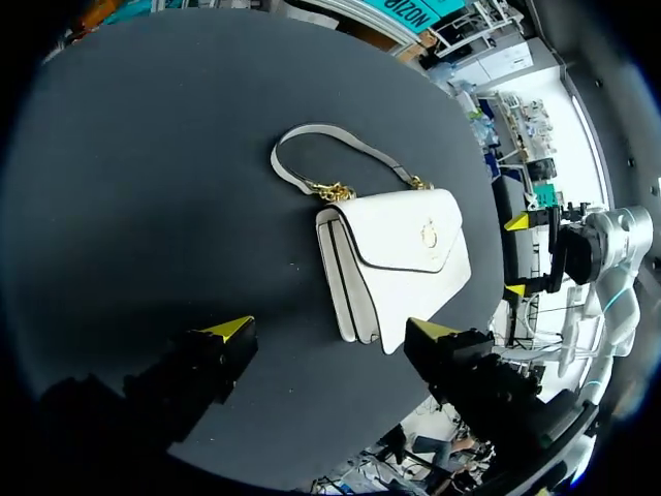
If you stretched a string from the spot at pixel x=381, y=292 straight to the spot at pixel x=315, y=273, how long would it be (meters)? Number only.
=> 0.067
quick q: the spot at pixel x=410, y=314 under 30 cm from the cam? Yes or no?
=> Yes.
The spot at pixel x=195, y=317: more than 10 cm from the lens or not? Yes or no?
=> Yes.
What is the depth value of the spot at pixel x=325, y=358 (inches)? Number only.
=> 8.1
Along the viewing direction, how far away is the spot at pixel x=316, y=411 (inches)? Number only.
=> 7.6
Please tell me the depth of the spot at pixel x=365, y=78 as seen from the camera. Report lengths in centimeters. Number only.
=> 28.1
